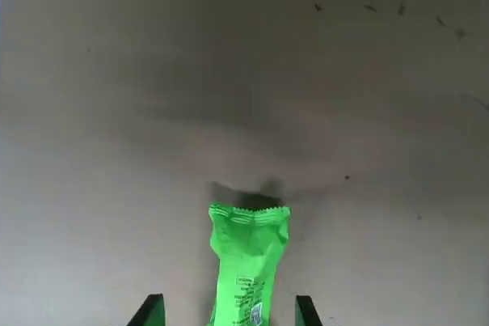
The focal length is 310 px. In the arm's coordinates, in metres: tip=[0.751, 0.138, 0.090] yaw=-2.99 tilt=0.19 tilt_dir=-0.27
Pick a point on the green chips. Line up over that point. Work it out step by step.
Green chips: pixel (243, 287)
Spot straight below the gripper: (243, 285)
Offset right in the image ≈ 0.001 m
Offset up in the image ≈ -0.001 m
Image right, in the arm's axes = (cos(yaw), sin(yaw)) = (cos(-2.99), sin(-2.99)) = (-0.989, -0.151)
Image up, in the arm's axes = (-sin(yaw), cos(yaw)) = (0.151, -0.989)
Move = offset right * image right + offset up * image up = 0.001 * (-0.989, -0.151) + (-0.001) * (0.151, -0.989) = (-0.001, 0.001) m
New position = tip + move = (0.751, 0.138) + (-0.001, 0.001) = (0.750, 0.139) m
Distance to move = sqrt((-0.001)^2 + 0.001^2) = 0.001 m
Lined up before moving (within 0.02 m)? 0.001 < 0.02, so yes
